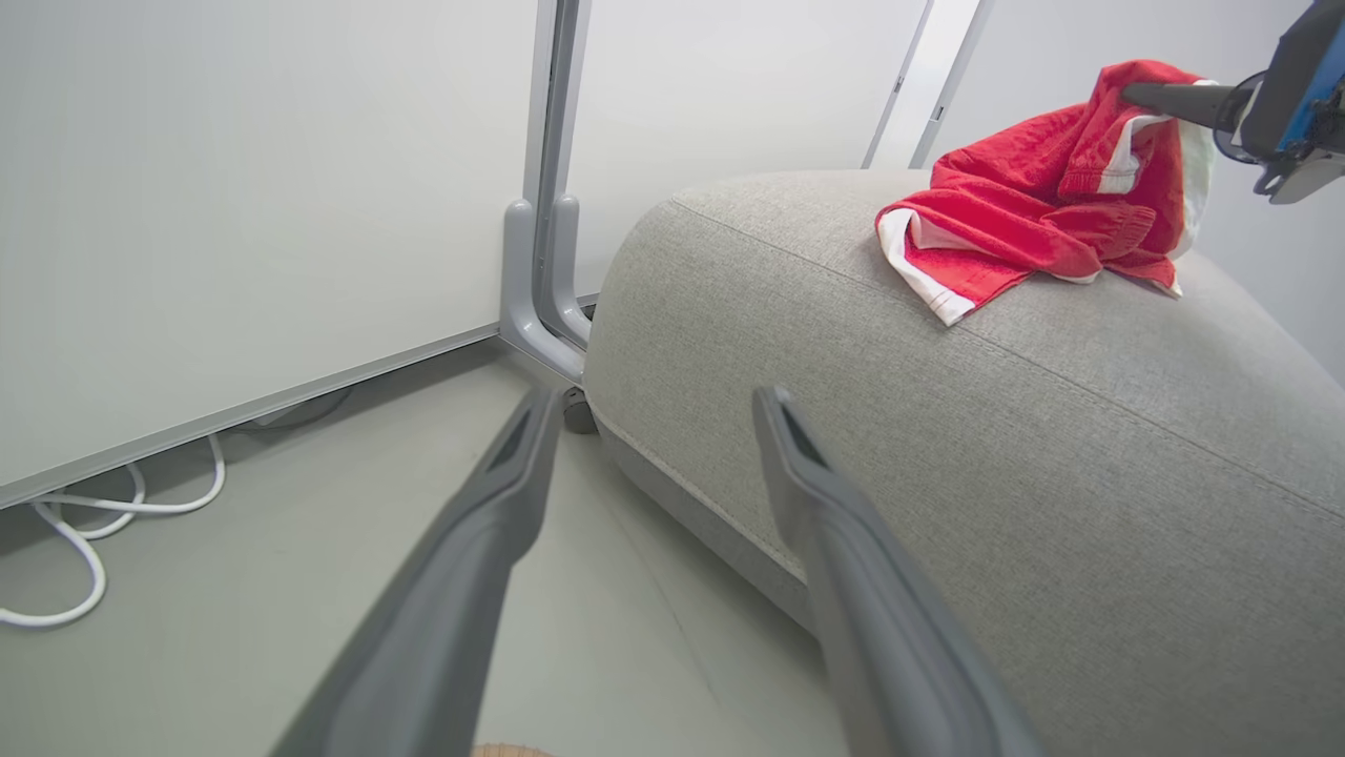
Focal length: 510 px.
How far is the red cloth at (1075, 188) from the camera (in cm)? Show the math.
True size ≈ 21.6 cm
Edge pixels: (878, 214), (1210, 171)
Apparent size = sqrt((1210 - 878)^2 + (214 - 171)^2) = 335 px
Distance from the camera = focal length * true size / apparent size = 510 * 21.6 / 335 = 32.9 cm
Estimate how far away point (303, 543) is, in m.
0.450
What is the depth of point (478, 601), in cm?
6.7
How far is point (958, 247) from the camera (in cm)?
33.9
